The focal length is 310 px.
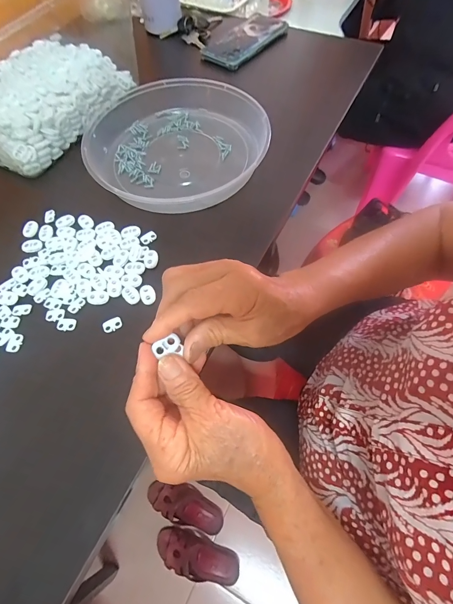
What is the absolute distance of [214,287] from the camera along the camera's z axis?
0.687 ft

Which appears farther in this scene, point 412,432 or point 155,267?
point 155,267

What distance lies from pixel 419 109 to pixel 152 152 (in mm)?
747

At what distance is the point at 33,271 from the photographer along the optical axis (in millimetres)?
346

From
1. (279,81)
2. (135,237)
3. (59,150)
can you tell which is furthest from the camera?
(279,81)

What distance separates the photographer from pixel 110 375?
0.294 metres

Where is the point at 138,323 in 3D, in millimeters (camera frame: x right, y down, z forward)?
(-90, 22, 313)

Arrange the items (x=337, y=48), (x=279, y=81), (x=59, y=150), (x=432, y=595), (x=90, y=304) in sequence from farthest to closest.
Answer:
(x=279, y=81)
(x=337, y=48)
(x=59, y=150)
(x=90, y=304)
(x=432, y=595)

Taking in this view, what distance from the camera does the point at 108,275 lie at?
337mm

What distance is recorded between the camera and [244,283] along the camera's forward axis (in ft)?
0.672

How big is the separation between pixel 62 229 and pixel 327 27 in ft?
3.486

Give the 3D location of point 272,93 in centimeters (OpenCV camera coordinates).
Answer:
(10.6, -48.2, 71.3)

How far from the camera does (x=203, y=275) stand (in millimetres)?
224

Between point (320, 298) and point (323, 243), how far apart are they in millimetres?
530

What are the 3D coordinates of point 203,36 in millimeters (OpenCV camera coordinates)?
(-42, -492, 572)

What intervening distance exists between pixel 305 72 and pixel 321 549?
31.19 inches

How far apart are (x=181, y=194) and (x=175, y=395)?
0.906 feet

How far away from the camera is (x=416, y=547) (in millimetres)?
198

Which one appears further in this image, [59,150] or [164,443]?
[59,150]

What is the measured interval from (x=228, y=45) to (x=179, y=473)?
659mm

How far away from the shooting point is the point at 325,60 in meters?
0.612

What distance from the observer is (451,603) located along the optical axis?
173mm

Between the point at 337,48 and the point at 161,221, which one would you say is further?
the point at 337,48
